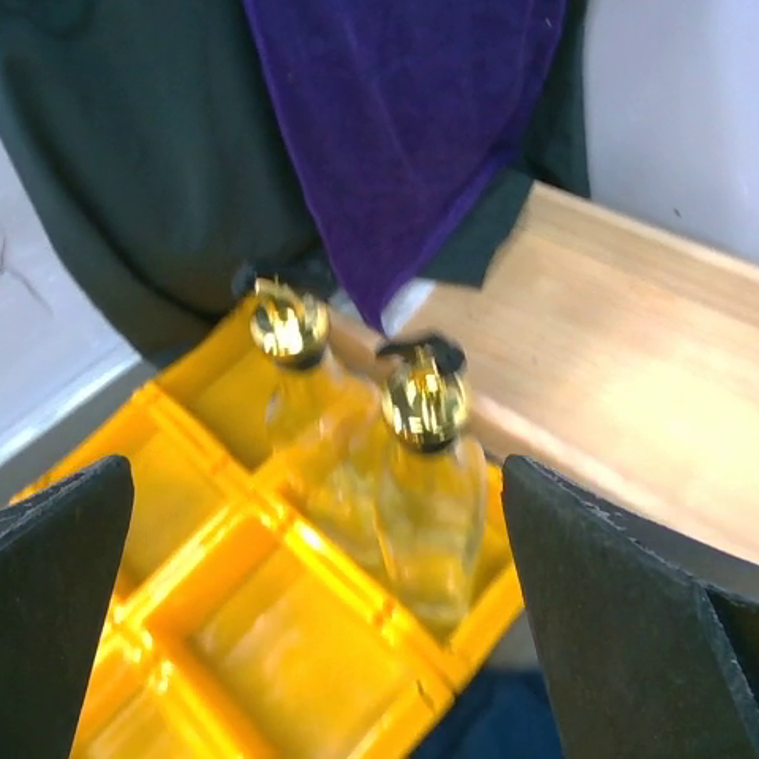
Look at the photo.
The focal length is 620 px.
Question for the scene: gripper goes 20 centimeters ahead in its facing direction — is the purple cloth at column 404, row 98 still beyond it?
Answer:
Yes.
